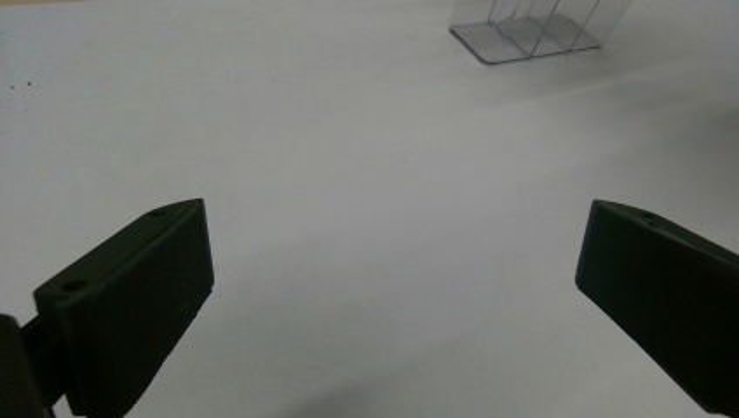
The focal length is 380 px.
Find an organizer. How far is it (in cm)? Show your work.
Pixel: (509, 30)
Opposite edges: (452, 32), (610, 32)
Size in the image = 610 - 452 = 158 px
True size ≈ 13.3 cm
Depth = focal length · true size / size in the image = 380 · 13.3 / 158 = 32.0 cm
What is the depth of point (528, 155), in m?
0.23
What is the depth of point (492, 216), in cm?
20.1
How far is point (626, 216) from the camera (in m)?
0.08
